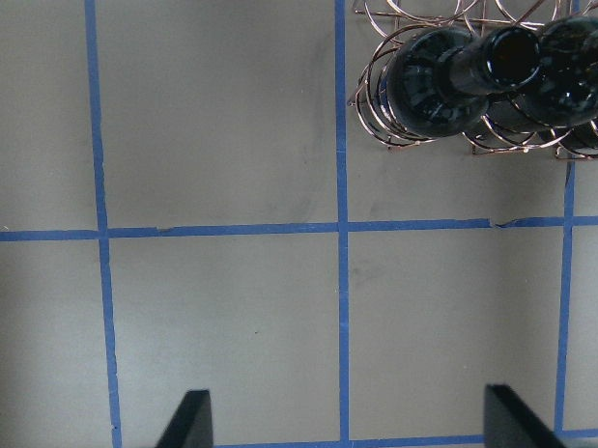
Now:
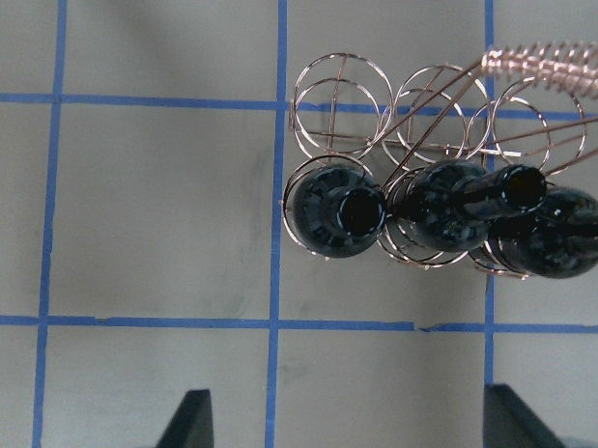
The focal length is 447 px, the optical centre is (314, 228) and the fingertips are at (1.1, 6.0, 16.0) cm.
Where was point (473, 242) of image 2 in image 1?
[585, 115]
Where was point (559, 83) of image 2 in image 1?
out of view
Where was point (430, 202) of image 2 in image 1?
[546, 67]
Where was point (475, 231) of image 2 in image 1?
[595, 100]
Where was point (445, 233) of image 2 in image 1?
[561, 102]
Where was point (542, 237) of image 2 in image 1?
out of view
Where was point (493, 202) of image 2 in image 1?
out of view
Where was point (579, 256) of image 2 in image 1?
out of view
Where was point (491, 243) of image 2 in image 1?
[597, 121]
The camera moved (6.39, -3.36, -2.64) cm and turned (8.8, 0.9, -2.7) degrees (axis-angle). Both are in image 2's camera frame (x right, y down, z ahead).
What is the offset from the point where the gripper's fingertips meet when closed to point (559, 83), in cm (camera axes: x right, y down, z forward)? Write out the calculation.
Match in image 1: out of view, so can't triangulate
Depth by eye ≈ 18.1 cm
Right of the camera = (x - centre x) · depth / focal length = (559 - 314) · 18.1 / 447 = 9.9 cm
Down from the camera = (y - centre y) · depth / focal length = (83 - 228) · 18.1 / 447 = -5.9 cm
Offset = (right, down, depth) - fingertips = (9.9, -5.9, 18.1) - (1.1, 6.0, 16.0) = (8.8, -11.9, 2.1) cm
Between the fingers? no
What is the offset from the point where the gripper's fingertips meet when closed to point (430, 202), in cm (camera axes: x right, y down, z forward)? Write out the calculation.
Match in image 1: (546, 67)
Lens distortion: small
With the camera's turn undone = (546, 67) rotated by (-8.8, -0.9, 2.7) degrees = (534, 152)
Parallax in x = 534 - 430 = 104 px
Pixels from centre = 534 - 314 = 220 px
Depth = (focal length · move right - pixels from centre · move ahead) / parallax = (447 · 6.39 - 220 · (-2.64)) / 104 = (2856.33 - (-580.8)) / 104 = 3437.13 / 104 = 33.0 cm
Right of the camera = (x - centre x) · depth / focal length = (430 - 314) · 33.0 / 447 = 8.6 cm
Down from the camera = (y - centre y) · depth / focal length = (202 - 228) · 33.0 / 447 = -1.9 cm
Offset = (right, down, depth) - fingertips = (8.6, -1.9, 33.0) - (1.1, 6.0, 16.0) = (7.5, -7.9, 17.0) cm
Between the fingers? no
